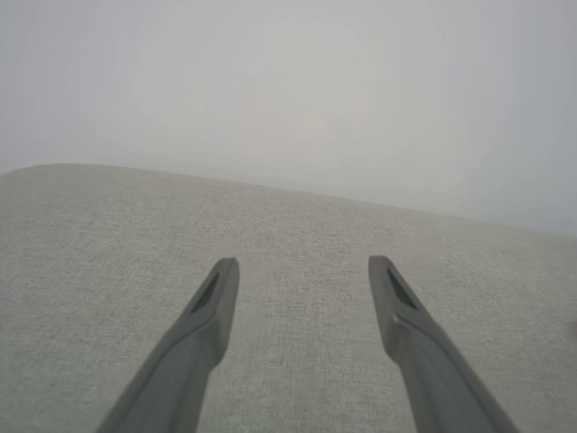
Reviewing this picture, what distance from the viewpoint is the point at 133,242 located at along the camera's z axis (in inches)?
10.90

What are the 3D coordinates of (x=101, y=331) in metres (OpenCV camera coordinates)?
(-0.112, 0.069, 0.202)

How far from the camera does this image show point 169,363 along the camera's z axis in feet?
0.23

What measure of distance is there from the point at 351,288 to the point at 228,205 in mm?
161

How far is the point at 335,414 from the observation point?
174mm

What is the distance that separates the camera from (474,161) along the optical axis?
552 mm

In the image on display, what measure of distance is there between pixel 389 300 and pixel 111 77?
570 millimetres

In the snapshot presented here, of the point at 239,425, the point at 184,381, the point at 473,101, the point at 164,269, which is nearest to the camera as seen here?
the point at 184,381

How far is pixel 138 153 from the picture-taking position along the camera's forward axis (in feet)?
1.86

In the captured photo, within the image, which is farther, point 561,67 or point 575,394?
point 561,67

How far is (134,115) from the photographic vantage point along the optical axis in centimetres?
53.7

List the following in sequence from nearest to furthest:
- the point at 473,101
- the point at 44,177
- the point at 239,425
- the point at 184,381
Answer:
1. the point at 184,381
2. the point at 239,425
3. the point at 44,177
4. the point at 473,101

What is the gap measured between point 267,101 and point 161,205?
0.27 meters

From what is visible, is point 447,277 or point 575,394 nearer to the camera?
point 575,394

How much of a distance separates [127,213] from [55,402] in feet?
0.59

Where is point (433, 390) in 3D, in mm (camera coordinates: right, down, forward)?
(29, 35, 63)

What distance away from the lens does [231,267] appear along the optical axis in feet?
0.33

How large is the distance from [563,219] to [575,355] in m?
0.51

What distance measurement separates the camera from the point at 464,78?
1.597 feet

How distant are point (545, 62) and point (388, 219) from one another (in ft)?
1.27

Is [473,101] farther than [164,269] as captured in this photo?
Yes

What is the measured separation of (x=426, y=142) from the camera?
1.770 feet

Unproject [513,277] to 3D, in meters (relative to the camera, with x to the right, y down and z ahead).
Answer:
(0.210, 0.057, 0.292)
